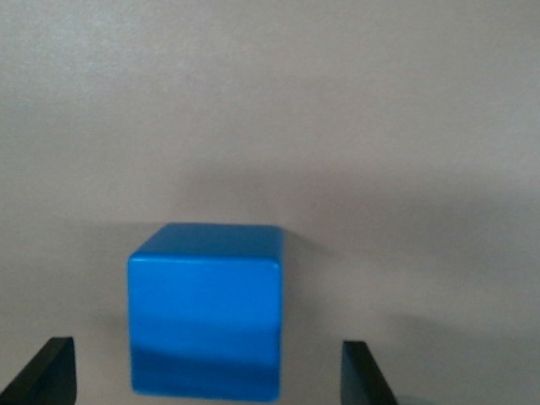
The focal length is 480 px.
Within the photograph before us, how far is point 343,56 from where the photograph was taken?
185 mm

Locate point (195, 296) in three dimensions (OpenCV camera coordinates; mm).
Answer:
(-23, 29, 148)

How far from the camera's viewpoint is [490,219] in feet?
0.637

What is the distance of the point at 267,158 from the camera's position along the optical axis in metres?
0.193

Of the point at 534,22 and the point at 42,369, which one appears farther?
the point at 534,22

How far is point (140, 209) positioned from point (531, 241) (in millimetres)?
158

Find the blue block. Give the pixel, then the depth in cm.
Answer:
(207, 309), 14.9 cm

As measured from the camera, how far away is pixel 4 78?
0.190 metres

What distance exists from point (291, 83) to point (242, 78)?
0.019m

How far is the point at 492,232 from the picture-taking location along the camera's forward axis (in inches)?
7.68

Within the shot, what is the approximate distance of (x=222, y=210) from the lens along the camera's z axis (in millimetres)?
197

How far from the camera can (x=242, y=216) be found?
0.197 meters

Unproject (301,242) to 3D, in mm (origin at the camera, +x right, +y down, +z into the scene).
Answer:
(12, 16, 198)

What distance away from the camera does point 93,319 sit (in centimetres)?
20.6

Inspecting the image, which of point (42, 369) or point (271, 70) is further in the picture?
point (271, 70)

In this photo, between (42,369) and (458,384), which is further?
(458,384)

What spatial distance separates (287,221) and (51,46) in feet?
0.393

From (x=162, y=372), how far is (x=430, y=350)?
113 mm
